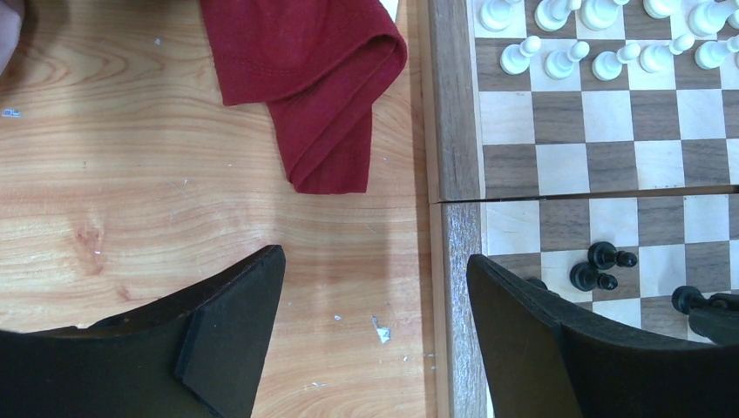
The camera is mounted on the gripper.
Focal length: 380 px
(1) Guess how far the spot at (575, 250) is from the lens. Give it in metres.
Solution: I'd say 0.208 m.
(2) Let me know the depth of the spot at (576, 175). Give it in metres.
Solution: Close to 0.209 m.
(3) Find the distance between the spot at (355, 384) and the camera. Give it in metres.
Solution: Depth: 0.219 m.
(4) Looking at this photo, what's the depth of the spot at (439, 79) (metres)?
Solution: 0.200 m, roughly.
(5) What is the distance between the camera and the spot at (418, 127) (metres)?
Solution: Roughly 0.225 m from the viewpoint.
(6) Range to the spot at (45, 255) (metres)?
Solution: That's 0.197 m.
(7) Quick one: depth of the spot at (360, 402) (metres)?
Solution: Roughly 0.219 m.
